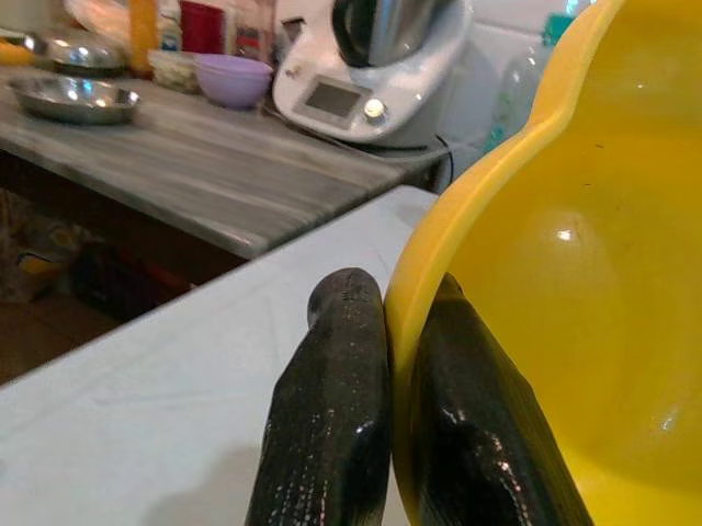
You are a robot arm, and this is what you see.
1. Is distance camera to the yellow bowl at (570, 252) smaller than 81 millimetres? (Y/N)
N.
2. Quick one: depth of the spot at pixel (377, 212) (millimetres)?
525 millimetres.
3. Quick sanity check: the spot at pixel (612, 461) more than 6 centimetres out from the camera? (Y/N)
Y.
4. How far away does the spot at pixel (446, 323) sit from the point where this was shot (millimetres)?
67 millimetres.
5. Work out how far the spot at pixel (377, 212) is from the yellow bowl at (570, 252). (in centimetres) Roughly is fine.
40 centimetres.
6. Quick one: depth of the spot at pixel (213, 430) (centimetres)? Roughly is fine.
20 centimetres.
